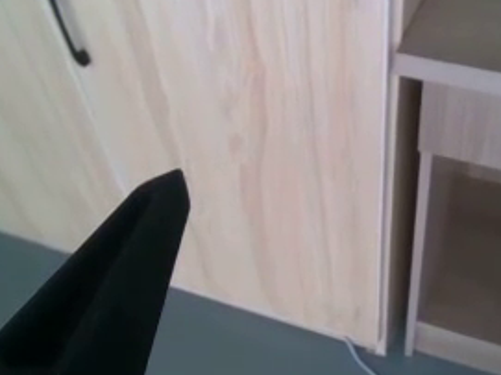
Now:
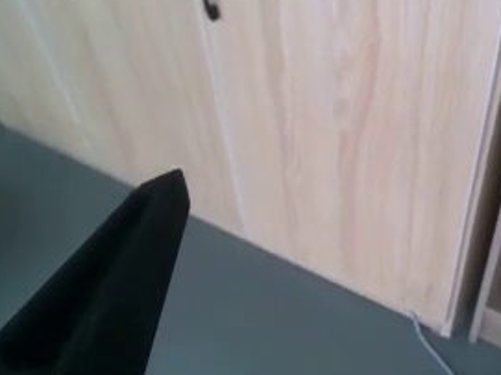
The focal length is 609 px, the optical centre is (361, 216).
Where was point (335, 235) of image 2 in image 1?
[252, 270]
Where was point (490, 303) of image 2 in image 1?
[421, 317]
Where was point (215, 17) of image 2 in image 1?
[85, 62]
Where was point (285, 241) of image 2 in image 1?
[202, 281]
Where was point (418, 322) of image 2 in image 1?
[352, 343]
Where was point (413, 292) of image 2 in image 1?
[341, 317]
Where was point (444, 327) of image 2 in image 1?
[378, 346]
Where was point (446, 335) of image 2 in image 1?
[381, 353]
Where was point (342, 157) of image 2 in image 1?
[246, 193]
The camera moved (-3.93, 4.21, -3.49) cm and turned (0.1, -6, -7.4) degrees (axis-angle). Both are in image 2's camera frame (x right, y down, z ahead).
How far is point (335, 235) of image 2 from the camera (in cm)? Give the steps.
Match in image 1: (252, 270)
Lens distortion: small
With the camera's turn undone = (252, 270) rotated by (-0.1, 6, 7.4) degrees = (311, 260)
Disparity in y = 260 - 235 = 25 px
Pixels from centre = 260 - 216 = 44 px
Depth = (focal length × move down - pixels from centre × move ahead) / disparity = (609 × 4.21 - 44 × (-3.49)) / 25 = (2563.89 - (-153.56)) / 25 = 2717.45 / 25 = 108.7 cm
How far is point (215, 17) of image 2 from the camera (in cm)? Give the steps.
Match in image 1: (85, 62)
Lens distortion: small
With the camera's turn undone = (85, 62) rotated by (-0.1, 6, 7.4) degrees = (179, 40)
Disparity in x = 179 - 215 = -36 px
Pixels from centre = 179 - 361 = -182 px
Depth = (focal length × move right - pixels from centre × move ahead) / disparity = (609 × (-3.93) - (-182) × (-3.49)) / (-36) = (-2393.37 - 635.18) / (-36) = -3028.55 / (-36) = 84.1 cm
